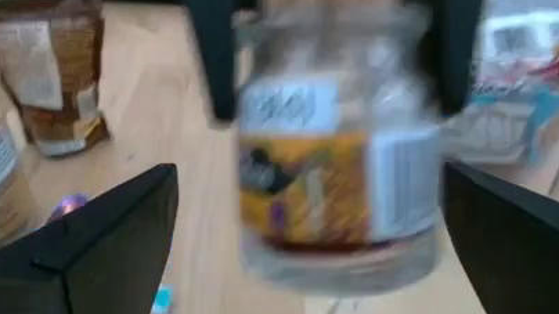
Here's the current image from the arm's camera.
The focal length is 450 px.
To center on the brown foil pouch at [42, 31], the arm must translate left.
Along the tool axis, the brown foil pouch sits beyond the tool tip by 179 millimetres.
